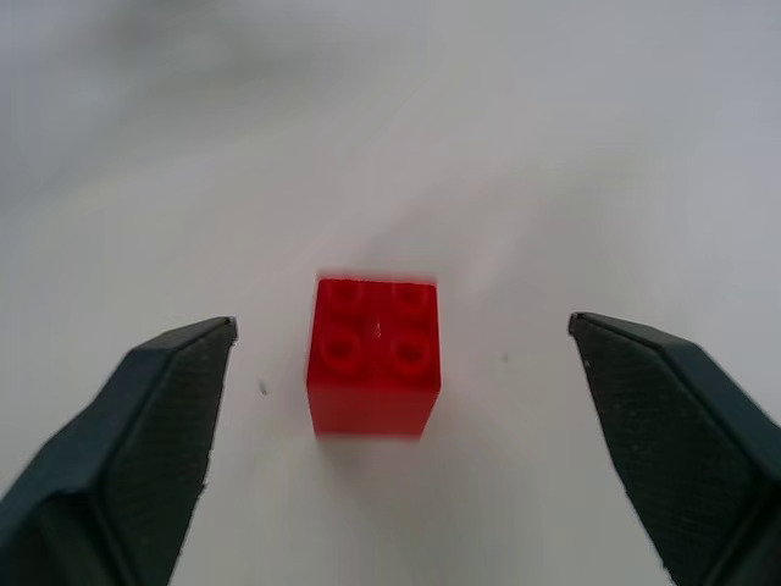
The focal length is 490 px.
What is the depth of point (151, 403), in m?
0.065
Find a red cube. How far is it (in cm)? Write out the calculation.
Pixel: (374, 353)
Edge pixels: (308, 354), (439, 359)
Size in pixels = sqrt((439 - 308)^2 + (359 - 354)^2) = 131 px
Physical size: about 3.2 cm
Distance from the camera = focal length * physical size / size in pixels = 490 * 3.2 / 131 = 12.0 cm
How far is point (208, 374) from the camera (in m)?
0.086
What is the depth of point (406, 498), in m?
0.135
